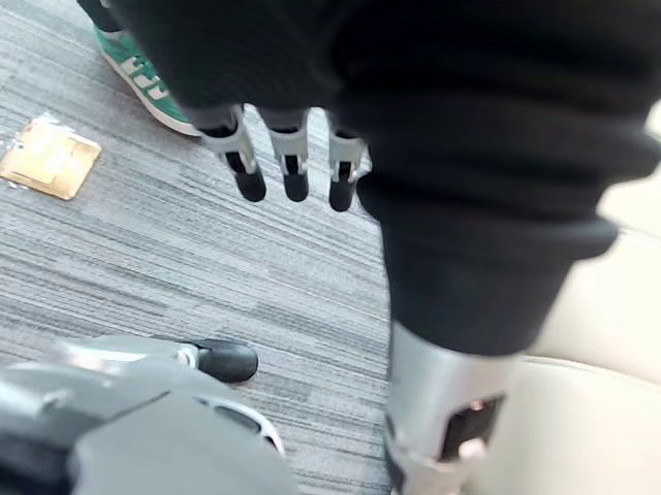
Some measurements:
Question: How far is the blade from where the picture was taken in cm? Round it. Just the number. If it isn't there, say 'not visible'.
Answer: not visible

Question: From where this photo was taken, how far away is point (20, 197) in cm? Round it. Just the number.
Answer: 47

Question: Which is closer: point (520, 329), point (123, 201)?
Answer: point (520, 329)

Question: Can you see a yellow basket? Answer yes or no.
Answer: no

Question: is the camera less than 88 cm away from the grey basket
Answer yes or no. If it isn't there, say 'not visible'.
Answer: not visible

